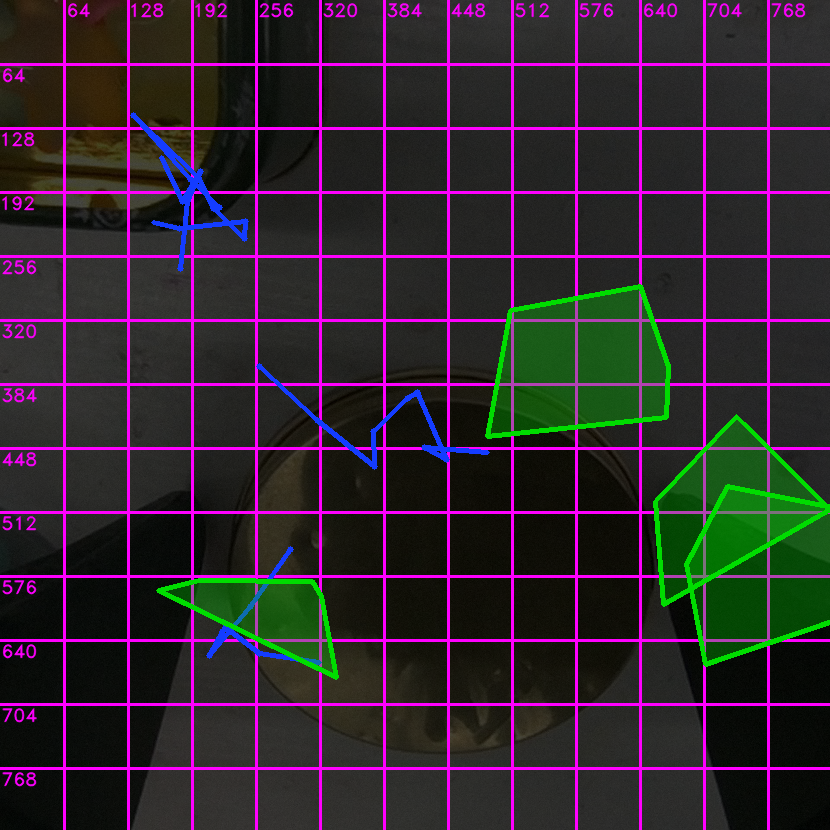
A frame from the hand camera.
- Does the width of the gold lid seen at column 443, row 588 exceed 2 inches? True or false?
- true
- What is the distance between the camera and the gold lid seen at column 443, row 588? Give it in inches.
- around 5.6 inches
